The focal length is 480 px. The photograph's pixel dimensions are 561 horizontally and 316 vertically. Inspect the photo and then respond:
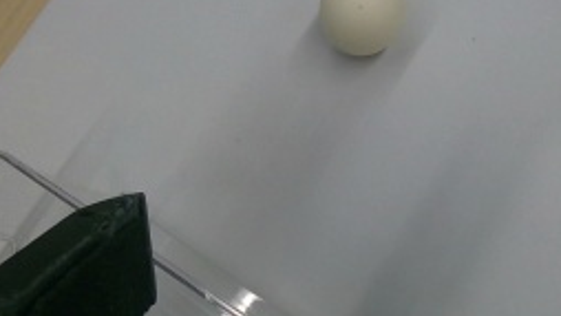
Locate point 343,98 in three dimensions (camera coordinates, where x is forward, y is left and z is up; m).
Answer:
(0.244, -0.033, 0.030)

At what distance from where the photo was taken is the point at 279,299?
0.733 feet

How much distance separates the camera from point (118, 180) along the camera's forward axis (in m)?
0.27

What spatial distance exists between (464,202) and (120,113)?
0.19 m

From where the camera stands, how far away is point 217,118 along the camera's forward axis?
0.26 metres

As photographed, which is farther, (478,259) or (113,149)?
(113,149)

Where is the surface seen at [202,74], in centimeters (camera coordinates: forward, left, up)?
(27.4, 4.2, 4.6)

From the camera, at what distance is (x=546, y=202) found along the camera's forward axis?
198mm

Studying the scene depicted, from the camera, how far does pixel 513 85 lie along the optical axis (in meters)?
0.22

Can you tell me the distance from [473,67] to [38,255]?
209 mm

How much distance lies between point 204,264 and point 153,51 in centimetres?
12.8

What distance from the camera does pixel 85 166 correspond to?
283 mm

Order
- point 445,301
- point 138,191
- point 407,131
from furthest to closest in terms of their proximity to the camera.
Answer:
point 138,191 → point 407,131 → point 445,301

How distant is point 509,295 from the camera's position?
19.3 centimetres

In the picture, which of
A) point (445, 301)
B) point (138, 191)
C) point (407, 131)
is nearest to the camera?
point (445, 301)

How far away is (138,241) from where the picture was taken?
0.284 ft

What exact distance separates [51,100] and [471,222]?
9.70 inches

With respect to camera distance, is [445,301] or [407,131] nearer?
[445,301]

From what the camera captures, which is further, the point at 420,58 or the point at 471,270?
the point at 420,58

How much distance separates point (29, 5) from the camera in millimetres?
357

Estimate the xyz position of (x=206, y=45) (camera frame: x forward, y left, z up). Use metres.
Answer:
(0.279, 0.040, 0.063)

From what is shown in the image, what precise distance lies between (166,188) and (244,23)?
10.1 centimetres
